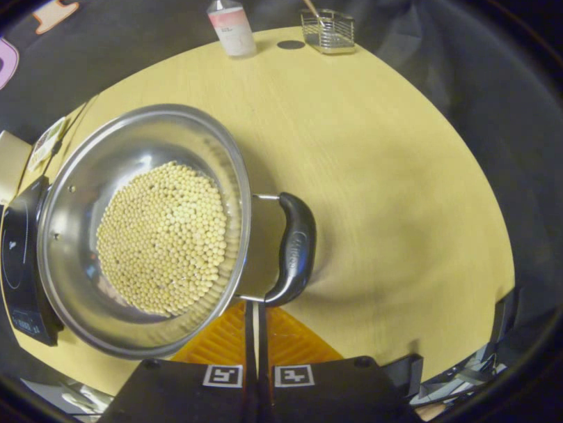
- Which is farther from the spot the photo was taken from, the surface at (x=298, y=336) or the counter seen at (x=399, y=188)? Return JSON.
- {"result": "counter seen at (x=399, y=188)"}
- does the camera sit more than 9 centimeters from the surface at (x=333, y=205)
Return JSON.
- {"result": true}
- I want to know how far the pot seen at (x=143, y=230) is from the camera. (Unit: centimetres) Return JSON.
- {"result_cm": 22.0}
- The surface at (x=345, y=249) or the surface at (x=281, y=70): which one is farther away from the camera? Return JSON.
- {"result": "surface at (x=281, y=70)"}
- Give me the depth of the surface at (x=177, y=178). (Unit: centimetres) Return JSON.
- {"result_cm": 23.3}
- The surface at (x=342, y=221) is how far from the camera, in centimetres? Return JSON.
- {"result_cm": 21.2}
- What's the spatial distance between the pot seen at (x=143, y=230) and the surface at (x=333, y=205), in centimetres? Return JSON.
- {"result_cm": 21.2}
